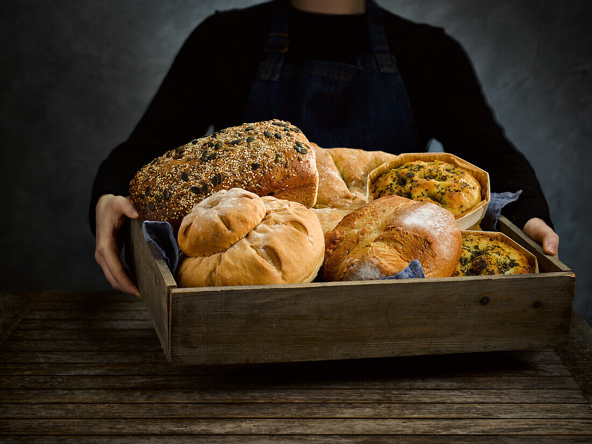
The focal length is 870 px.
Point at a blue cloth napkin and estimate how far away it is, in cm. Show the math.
Pixel: (163, 241)
Endpoints: (149, 220), (176, 270)
Span in pixels = √((176 - 149)² + (270 - 220)²) = 57 px
True span ≈ 7.1 cm
Depth = focal length × true span / span in pixels = 870 × 7.1 / 57 = 108.4 cm
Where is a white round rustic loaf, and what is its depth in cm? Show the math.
Pixel: (249, 241)
Endpoints: (179, 244), (324, 239)
Span in pixels = √((324 - 179)² + (244 - 239)²) = 145 px
True span ≈ 17.1 cm
Depth = focal length × true span / span in pixels = 870 × 17.1 / 145 = 102.6 cm
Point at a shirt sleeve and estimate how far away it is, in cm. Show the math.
Pixel: (165, 118)
Endpoints: (89, 223), (215, 16)
Span in pixels = √((215 - 89)² + (223 - 16)²) = 242 px
True span ≈ 46.1 cm
Depth = focal length × true span / span in pixels = 870 × 46.1 / 242 = 165.7 cm
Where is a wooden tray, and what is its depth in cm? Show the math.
Pixel: (356, 312)
Endpoints: (153, 316), (569, 309)
Span in pixels = √((569 - 153)² + (316 - 309)²) = 416 px
True span ≈ 48.9 cm
Depth = focal length × true span / span in pixels = 870 × 48.9 / 416 = 102.3 cm
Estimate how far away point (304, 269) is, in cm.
102.4
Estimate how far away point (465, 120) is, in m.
1.62
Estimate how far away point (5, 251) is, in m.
2.16
